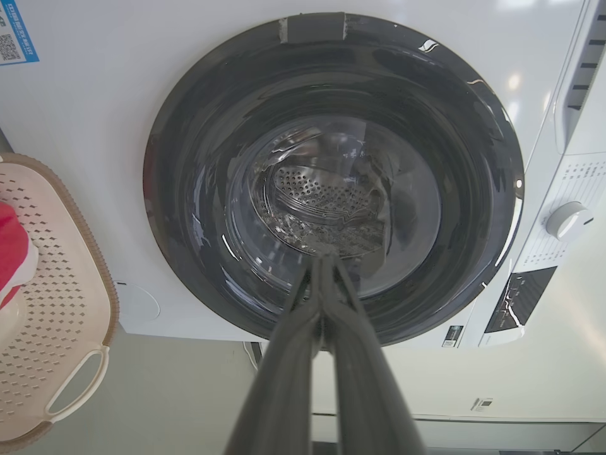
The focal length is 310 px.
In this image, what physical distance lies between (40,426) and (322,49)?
1.694 feet

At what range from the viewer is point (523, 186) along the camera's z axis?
324 mm

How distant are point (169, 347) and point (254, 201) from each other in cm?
63.1

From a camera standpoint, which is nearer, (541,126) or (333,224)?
(541,126)

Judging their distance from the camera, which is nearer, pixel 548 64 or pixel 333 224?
pixel 548 64

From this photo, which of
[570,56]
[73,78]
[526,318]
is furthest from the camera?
[526,318]

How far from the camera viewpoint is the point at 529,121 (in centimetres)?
30.8

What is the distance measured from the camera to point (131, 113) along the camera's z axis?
14.52 inches

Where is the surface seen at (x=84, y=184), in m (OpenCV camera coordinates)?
(-0.307, -0.061, 0.444)

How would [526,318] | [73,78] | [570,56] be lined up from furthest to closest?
1. [526,318]
2. [73,78]
3. [570,56]

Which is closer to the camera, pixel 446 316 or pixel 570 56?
pixel 570 56

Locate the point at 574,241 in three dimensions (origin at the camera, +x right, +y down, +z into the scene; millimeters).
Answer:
(382, 21, 397)

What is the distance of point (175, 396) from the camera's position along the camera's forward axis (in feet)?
2.951

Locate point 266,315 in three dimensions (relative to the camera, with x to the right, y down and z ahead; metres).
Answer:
(-0.059, 0.140, 0.502)

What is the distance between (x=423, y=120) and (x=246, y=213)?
10.29 inches

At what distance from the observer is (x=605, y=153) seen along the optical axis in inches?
12.52

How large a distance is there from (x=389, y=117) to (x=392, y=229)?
0.168 metres

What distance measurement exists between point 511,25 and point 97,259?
0.560 metres

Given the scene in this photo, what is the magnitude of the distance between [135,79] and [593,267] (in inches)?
28.02

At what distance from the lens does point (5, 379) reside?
1.320ft

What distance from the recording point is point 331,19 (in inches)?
10.40

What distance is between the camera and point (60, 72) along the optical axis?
353 mm

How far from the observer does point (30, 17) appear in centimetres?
32.2
